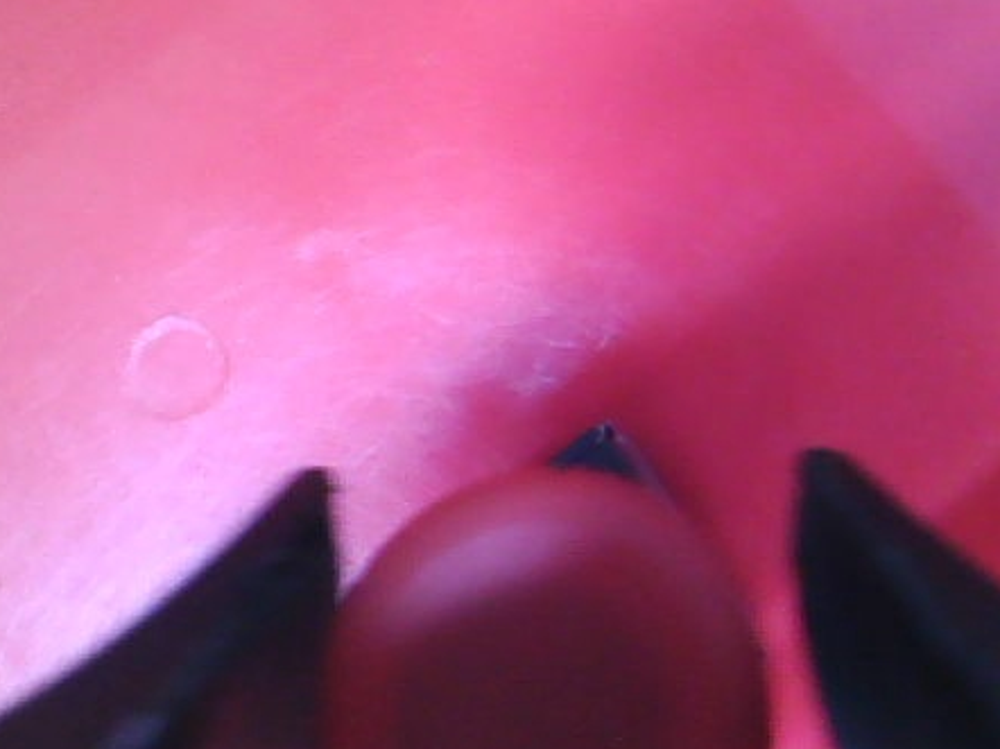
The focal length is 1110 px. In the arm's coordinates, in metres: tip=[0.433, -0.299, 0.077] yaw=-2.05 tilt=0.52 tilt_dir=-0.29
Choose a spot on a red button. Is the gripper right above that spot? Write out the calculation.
Red button: at (544, 652)
Where the gripper would land: (588, 546)
Error right in the image ≈ 0.000 m
Error up in the image ≈ -0.006 m
Image right, in the arm's axes = (cos(yaw), sin(yaw)) = (cos(-2.05), sin(-2.05)) = (-0.461, -0.887)
Image up, in the arm's axes = (-sin(yaw), cos(yaw)) = (0.887, -0.461)
Move = error right × image right + error up × image up = 0.000 × (-0.461, -0.887) + (-0.006) × (0.887, -0.461) = (-0.005, 0.003) m
Target = tip + move = (0.433, -0.299) + (-0.005, 0.003) = (0.428, -0.296) m
Distance to move = √((-0.005)² + 0.003²) = 0.006 m
Lined up (within 0.02 m)? 0.006 < 0.02, so yes
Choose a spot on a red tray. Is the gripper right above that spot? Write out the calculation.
Red tray: at (526, 66)
Where the gripper would land: (588, 546)
Error right in the image ≈ -0.013 m
Error up in the image ≈ 0.068 m
Image right, in the arm's axes = (cos(yaw), sin(yaw)) = (cos(-2.05), sin(-2.05)) = (-0.461, -0.887)
Image up, in the arm's axes = (-sin(yaw), cos(yaw)) = (0.887, -0.461)
Move = error right × image right + error up × image up = -0.013 × (-0.461, -0.887) + 0.068 × (0.887, -0.461) = (0.066, -0.020) m
Target = tip + move = (0.433, -0.299) + (0.066, -0.020) = (0.499, -0.319) m
Distance to move = √(0.066² + (-0.020)²) = 0.069 m
Lined up (within 0.02 m)? 0.069 ≥ 0.02, so no
